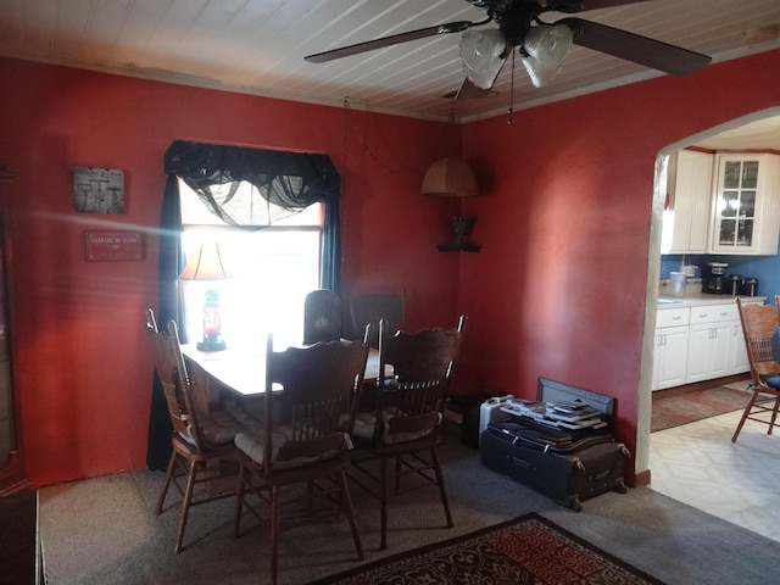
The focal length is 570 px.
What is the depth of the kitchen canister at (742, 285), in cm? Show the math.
Edges: (729, 284), (756, 284)
Actual size ≈ 27.2 cm
Size in the image = 756 − 729 = 27 px
Distance = focal length × actual size ÷ size in the image = 570 × 27.2 ÷ 27 = 574.2 cm
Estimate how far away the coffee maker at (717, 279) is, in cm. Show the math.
Edges: (718, 261), (713, 293)
Actual size ≈ 33.4 cm
Size in the image = √((718 − 713)² + (293 − 261)²) = 32 px
Distance = focal length × actual size ÷ size in the image = 570 × 33.4 ÷ 32 = 594.9 cm
